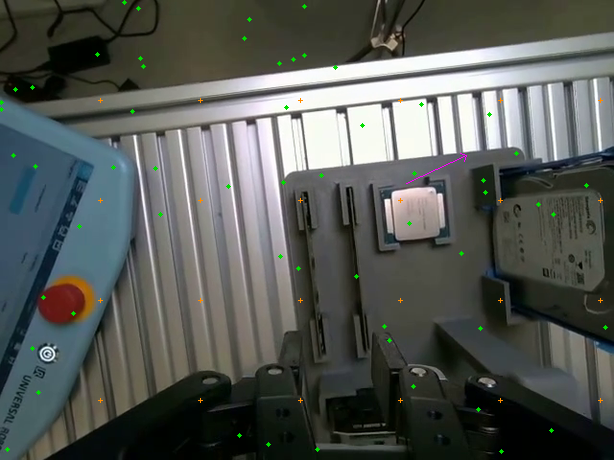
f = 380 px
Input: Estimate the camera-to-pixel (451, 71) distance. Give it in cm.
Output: approximately 33.0cm
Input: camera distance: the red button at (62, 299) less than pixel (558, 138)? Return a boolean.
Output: true
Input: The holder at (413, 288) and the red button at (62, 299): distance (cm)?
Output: approximately 28.0cm
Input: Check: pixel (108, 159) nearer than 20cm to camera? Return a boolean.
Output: false
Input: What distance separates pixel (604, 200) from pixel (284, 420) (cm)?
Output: approximately 21.1cm
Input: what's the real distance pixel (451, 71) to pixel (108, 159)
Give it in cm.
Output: approximately 29.8cm
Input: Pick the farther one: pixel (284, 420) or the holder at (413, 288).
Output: the holder at (413, 288)
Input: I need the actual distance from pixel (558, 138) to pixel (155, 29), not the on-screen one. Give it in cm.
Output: approximately 120.6cm
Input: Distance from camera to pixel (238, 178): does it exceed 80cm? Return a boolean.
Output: false
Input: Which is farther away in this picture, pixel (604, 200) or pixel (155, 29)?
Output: pixel (155, 29)
